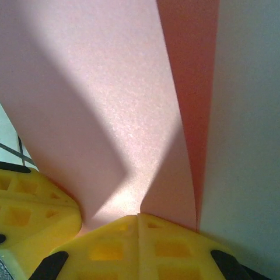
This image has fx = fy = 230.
0.035 metres — is the paper at x=97, y=105 closer than that to the camera? Reply YES or NO. NO
Quick one: the point at x=49, y=200 or the point at x=142, y=241, which is farther out from the camera? Answer in a sentence. In this photo, of the point at x=142, y=241 and the point at x=49, y=200, the more distant one is the point at x=49, y=200.
Between the point at x=144, y=188 and the point at x=261, y=242, which is at greater depth? Answer in a sentence. From the camera's viewpoint, the farther of the point at x=144, y=188 and the point at x=261, y=242 is the point at x=144, y=188.
The point at x=261, y=242 and the paper at x=97, y=105: distance? Answer in a sentence. Measured in 3D, the distance from the point at x=261, y=242 to the paper at x=97, y=105 is 0.068 metres.
what is distance of the point at x=205, y=29 to the camera
Answer in a sentence. The point at x=205, y=29 appears at a camera distance of 0.057 metres.
At what distance from the camera does the point at x=155, y=207 appear? Answer in a sentence. The distance between the camera and the point at x=155, y=207 comes out to 0.085 metres.
